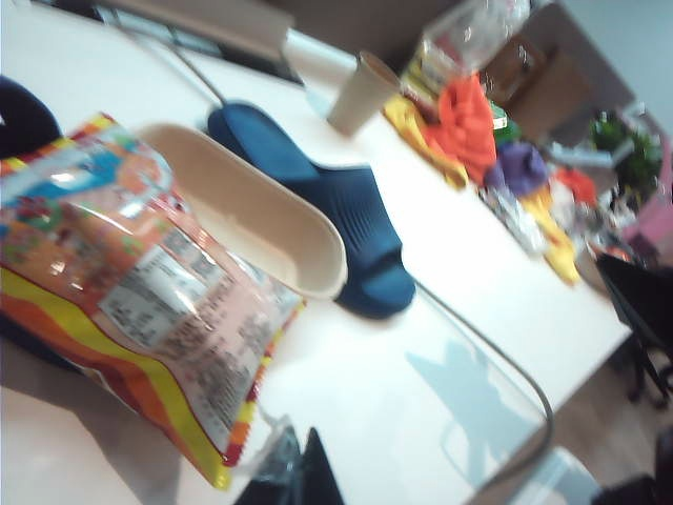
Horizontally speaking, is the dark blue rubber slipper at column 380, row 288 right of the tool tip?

Yes.

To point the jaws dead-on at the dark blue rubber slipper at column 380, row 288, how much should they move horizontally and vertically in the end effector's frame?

Right: 4 cm and down: 17 cm.

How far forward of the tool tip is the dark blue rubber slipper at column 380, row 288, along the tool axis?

31 cm.

